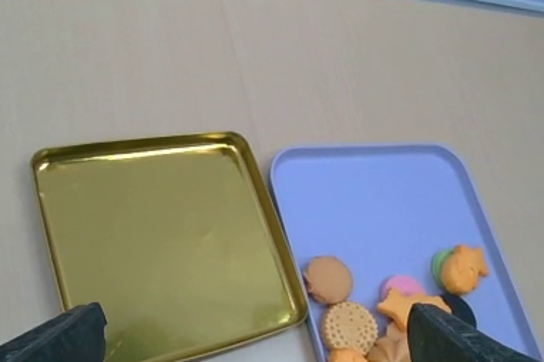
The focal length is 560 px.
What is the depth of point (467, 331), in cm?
11.6
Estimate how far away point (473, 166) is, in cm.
58.3
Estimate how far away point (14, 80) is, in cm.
42.8
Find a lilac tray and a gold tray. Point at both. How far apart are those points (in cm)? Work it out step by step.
Lilac tray: pixel (379, 208), depth ≈ 51.1 cm
Gold tray: pixel (164, 231), depth ≈ 42.4 cm
Difference across the image ≈ 18.1 cm
Depth difference = 51.1 - 42.4 = 8.7 cm
Straight-line distance = √(difference across the image² + depth difference²) = √(18.1² + 8.7²) = 20.1 cm
